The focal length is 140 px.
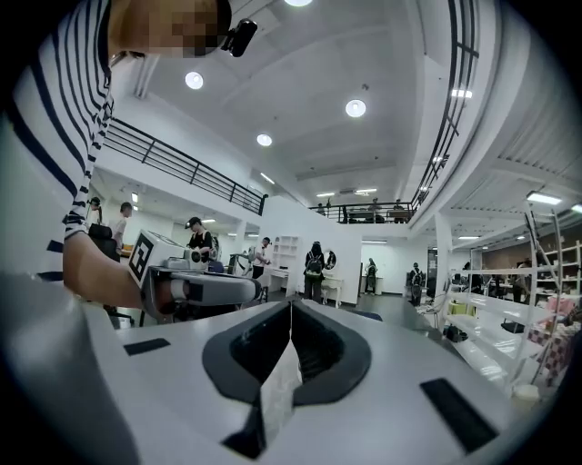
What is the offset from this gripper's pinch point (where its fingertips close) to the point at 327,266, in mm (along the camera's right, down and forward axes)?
(1064, 915, 3847)

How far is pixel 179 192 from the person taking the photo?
10.289 ft

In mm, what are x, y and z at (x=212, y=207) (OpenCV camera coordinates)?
(-2558, -853, 3998)

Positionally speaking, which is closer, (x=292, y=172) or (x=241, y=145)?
(x=241, y=145)

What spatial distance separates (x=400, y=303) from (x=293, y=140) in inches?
289.65

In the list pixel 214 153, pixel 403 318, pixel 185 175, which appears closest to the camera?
pixel 403 318

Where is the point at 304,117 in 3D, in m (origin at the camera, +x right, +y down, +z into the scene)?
(0.426, -4.175, 4.035)

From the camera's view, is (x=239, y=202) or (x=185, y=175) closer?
(x=185, y=175)

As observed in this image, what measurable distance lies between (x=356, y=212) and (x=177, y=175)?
653.3cm

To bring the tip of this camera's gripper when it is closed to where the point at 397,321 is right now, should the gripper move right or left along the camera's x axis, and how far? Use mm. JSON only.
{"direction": "right", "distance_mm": 2325}

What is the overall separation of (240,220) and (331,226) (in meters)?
3.25

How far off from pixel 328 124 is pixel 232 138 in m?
3.69

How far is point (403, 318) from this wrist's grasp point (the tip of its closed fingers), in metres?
3.92

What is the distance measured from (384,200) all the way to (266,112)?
27.672 feet

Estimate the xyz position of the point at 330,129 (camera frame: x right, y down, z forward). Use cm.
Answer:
(145.0, -397.6, 436.6)

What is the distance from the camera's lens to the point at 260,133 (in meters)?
4.88

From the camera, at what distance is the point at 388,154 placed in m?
4.77

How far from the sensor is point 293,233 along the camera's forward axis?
15.381 feet

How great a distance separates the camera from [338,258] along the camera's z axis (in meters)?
3.86

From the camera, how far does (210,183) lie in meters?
4.04

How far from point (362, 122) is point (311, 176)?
3.97 m

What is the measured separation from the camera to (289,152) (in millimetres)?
5836

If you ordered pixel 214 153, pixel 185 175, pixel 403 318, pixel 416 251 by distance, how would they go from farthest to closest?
pixel 416 251
pixel 214 153
pixel 185 175
pixel 403 318

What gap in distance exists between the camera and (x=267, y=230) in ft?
17.31

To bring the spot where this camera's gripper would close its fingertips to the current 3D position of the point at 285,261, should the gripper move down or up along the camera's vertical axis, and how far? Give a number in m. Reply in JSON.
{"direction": "down", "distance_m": 0.862}

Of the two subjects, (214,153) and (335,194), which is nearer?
(214,153)

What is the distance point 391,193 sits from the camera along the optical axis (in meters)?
7.27
